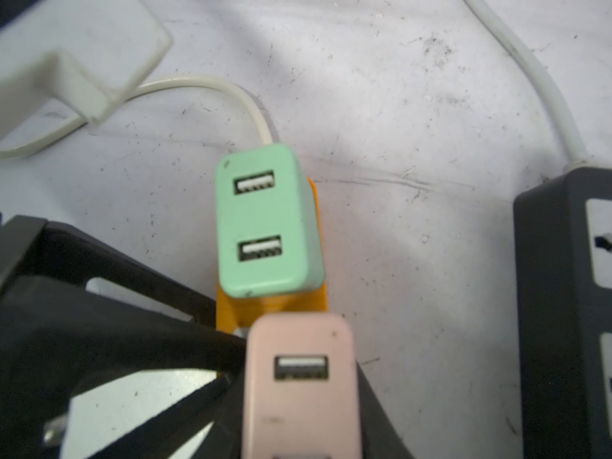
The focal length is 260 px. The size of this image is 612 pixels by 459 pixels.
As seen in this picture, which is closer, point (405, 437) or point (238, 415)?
point (238, 415)

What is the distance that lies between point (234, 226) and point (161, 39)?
0.048 m

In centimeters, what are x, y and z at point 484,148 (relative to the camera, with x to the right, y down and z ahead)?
(10.2, -4.3, 15.0)

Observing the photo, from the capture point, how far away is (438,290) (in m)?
0.136

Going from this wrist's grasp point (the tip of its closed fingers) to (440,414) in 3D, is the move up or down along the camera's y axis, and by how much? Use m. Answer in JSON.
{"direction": "down", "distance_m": 0.033}

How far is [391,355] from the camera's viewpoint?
132 mm

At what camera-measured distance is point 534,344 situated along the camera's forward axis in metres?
0.120

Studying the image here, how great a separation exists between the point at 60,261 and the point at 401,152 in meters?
0.167

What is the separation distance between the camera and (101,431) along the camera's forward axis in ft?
0.439

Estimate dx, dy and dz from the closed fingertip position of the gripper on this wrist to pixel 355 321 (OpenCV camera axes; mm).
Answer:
(30, -3, 40)

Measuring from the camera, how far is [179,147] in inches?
6.56

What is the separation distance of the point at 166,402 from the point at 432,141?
19.9 cm

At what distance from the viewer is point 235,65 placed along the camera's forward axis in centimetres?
17.7

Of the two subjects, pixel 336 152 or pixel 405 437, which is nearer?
pixel 405 437

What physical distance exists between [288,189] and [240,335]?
63 mm

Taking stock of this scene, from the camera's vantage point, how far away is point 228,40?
183 millimetres

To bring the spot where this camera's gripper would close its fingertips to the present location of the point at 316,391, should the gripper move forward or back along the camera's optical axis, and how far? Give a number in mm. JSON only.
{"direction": "back", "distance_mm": 38}

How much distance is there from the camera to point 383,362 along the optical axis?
13.1cm

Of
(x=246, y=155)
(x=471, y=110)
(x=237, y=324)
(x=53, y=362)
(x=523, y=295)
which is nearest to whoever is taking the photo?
(x=53, y=362)

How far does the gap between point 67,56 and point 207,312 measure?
105 millimetres

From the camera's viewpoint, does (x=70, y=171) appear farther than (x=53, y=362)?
Yes

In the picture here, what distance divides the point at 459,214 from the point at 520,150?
5.1 centimetres

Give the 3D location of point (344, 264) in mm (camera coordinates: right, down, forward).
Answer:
(20, 18, 143)

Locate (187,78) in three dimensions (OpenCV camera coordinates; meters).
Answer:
(-0.084, -0.099, 0.176)

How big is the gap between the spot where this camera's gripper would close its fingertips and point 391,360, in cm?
6.0

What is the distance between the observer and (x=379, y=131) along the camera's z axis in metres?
0.158

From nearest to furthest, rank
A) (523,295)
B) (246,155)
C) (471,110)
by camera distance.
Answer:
1. (246,155)
2. (523,295)
3. (471,110)
